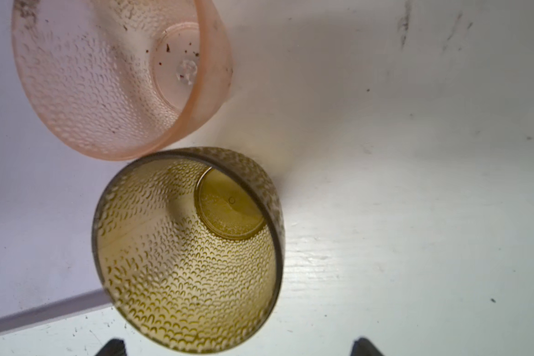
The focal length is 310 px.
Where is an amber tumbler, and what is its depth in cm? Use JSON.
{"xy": [187, 234], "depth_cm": 16.9}
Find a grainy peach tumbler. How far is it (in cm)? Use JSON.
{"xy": [123, 51], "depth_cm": 15.4}
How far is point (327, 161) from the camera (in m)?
0.167
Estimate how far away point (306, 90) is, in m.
0.162
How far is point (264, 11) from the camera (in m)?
0.158
